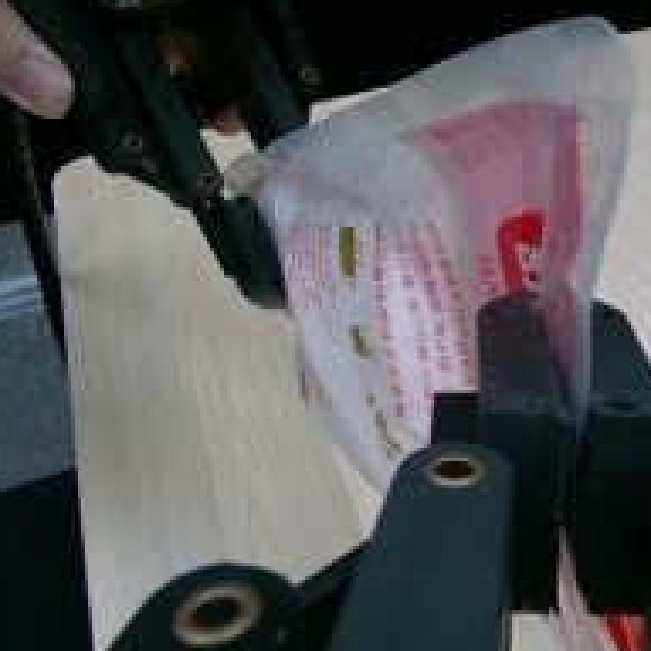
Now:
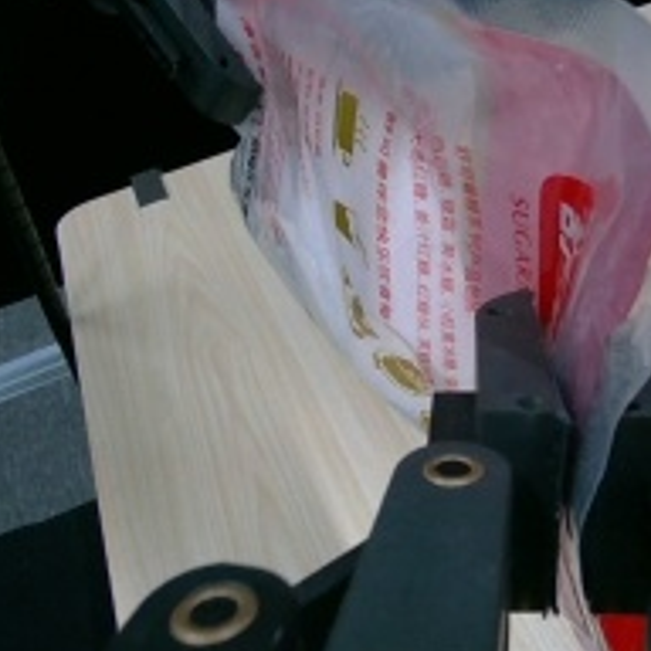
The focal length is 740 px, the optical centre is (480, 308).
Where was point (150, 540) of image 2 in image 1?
[132, 538]
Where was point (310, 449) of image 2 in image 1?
[304, 459]
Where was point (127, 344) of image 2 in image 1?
[120, 319]
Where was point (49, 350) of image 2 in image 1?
[18, 283]
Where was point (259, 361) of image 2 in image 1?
[258, 355]
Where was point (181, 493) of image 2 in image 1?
[167, 490]
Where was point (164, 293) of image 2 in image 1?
[163, 268]
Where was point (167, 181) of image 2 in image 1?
hidden
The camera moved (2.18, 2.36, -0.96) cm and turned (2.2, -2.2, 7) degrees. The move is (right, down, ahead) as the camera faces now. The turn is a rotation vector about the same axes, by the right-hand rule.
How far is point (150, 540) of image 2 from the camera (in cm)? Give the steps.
Same point in image 1: (132, 538)
Lens distortion: small
Without the rotation = (132, 538) rotated by (-2.2, 2.2, -7) degrees = (194, 605)
Shift in y = 605 - 540 = 65 px
Pixels from centre = 605 - 308 = 297 px
Depth = (focal length * move down - pixels from centre * move ahead) / shift = (740 * 2.36 - 297 * (-0.96)) / 65 = (1746.4 - (-285.12)) / 65 = 2031.52 / 65 = 31.3 cm
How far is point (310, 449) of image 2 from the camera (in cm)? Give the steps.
Same point in image 1: (304, 459)
Lens distortion: small
Without the rotation = (304, 459) rotated by (-2.2, 2.2, -7) degrees = (354, 506)
Shift in y = 506 - 449 = 57 px
Pixels from centre = 506 - 308 = 198 px
Depth = (focal length * move down - pixels from centre * move ahead) / shift = (740 * 2.36 - 198 * (-0.96)) / 57 = (1746.4 - (-190.08)) / 57 = 1936.48 / 57 = 34.0 cm
